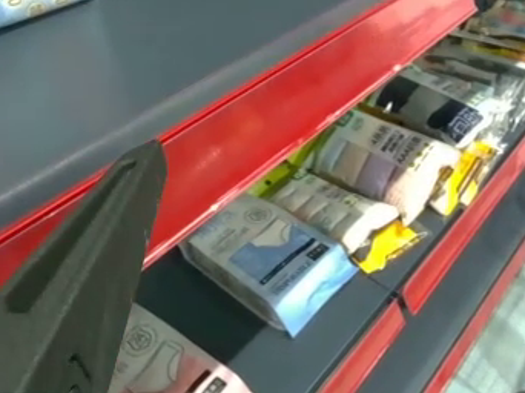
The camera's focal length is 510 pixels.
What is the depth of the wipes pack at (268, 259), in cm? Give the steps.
Actual size ≈ 12.4 cm
Endpoints: (236, 299), (299, 221)
Size in pixels = sqrt((299 - 236)^2 + (299 - 221)^2) = 100 px
Depth = focal length * actual size / size in pixels = 510 * 12.4 / 100 = 63.2 cm
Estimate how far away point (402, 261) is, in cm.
66.4
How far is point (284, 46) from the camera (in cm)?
23.2
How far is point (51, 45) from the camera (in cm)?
23.4
